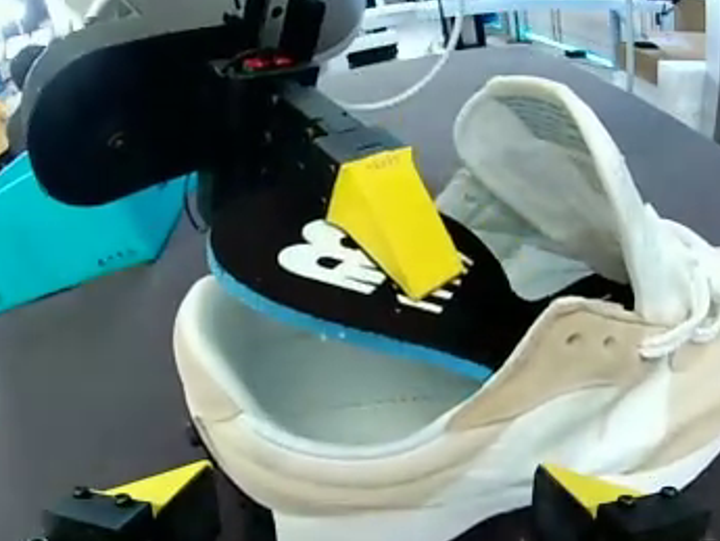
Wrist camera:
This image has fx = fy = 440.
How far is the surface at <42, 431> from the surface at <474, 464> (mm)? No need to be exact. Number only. 319
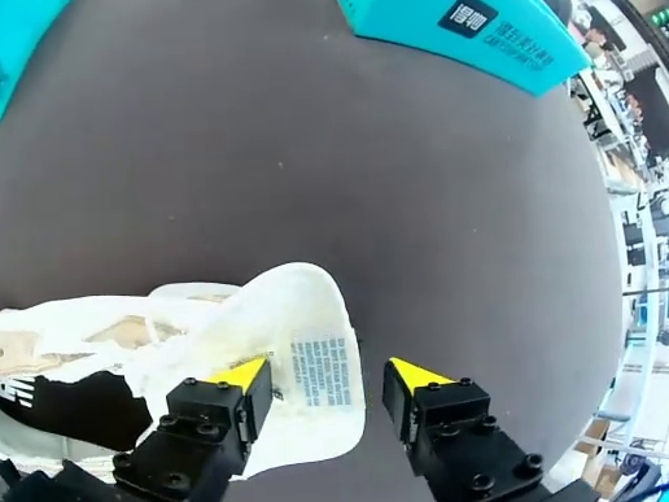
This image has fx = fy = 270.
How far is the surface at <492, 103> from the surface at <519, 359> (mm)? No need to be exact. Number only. 297
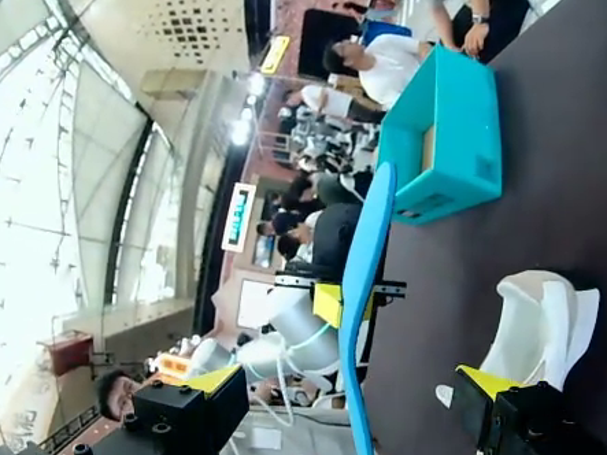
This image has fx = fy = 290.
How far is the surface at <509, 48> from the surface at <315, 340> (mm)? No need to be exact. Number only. 683
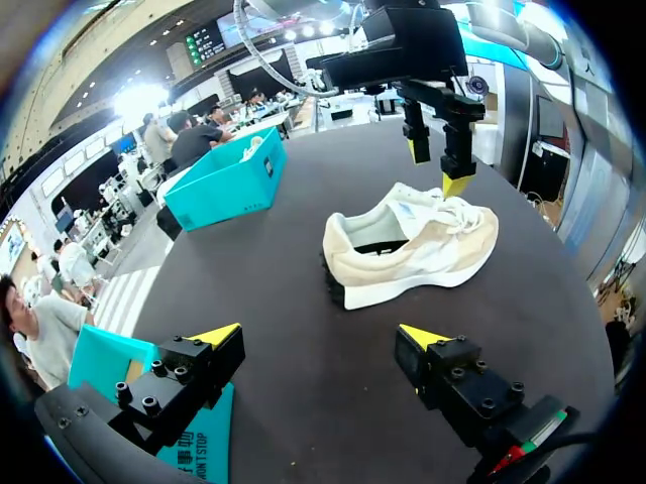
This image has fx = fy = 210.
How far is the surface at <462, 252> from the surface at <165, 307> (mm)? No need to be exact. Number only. 552
